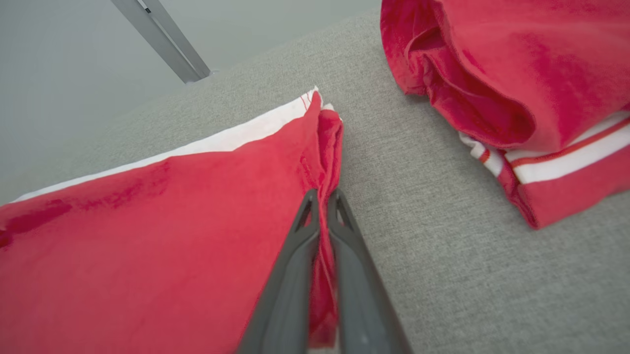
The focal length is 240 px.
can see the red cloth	yes
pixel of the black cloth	can't see any black cloth
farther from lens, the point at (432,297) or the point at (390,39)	point at (390,39)
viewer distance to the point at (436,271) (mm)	111
